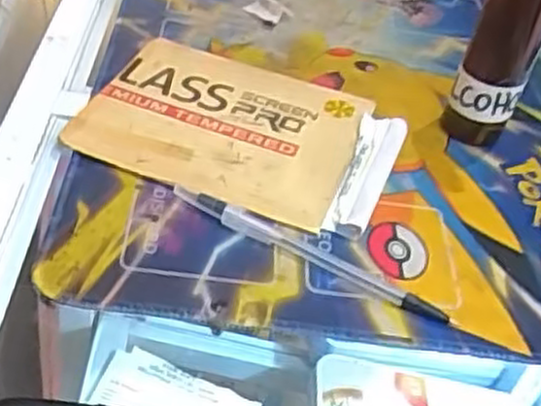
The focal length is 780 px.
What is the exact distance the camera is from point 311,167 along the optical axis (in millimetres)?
447

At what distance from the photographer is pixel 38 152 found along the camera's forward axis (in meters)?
0.431

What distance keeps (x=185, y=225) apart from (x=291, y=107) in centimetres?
12.7

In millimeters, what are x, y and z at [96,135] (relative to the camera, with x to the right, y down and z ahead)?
(-99, -39, 437)

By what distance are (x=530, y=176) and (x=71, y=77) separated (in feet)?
0.947

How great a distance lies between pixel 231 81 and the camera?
0.500 meters

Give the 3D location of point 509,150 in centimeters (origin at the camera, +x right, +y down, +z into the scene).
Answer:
(14.7, -3.3, 49.8)

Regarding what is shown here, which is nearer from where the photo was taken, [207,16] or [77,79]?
[77,79]

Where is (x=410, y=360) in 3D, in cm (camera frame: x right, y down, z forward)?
(11.0, 12.6, 63.2)

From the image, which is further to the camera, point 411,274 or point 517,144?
point 517,144

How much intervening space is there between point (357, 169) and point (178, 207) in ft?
0.354

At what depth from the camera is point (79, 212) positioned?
0.394 meters

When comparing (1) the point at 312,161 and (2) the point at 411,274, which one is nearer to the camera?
(2) the point at 411,274

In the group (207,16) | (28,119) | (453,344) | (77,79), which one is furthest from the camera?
(207,16)

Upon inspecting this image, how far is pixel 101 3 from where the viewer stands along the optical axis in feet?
1.833

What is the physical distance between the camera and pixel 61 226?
386 mm

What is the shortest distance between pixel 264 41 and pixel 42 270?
25.9 cm

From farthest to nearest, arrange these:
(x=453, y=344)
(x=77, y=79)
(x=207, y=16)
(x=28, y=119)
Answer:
(x=207, y=16) → (x=77, y=79) → (x=28, y=119) → (x=453, y=344)

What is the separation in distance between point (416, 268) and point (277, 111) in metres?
0.138

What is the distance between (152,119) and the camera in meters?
0.459

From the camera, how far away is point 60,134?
432 millimetres

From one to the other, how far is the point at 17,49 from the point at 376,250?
2.843 ft

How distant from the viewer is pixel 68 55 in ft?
1.658
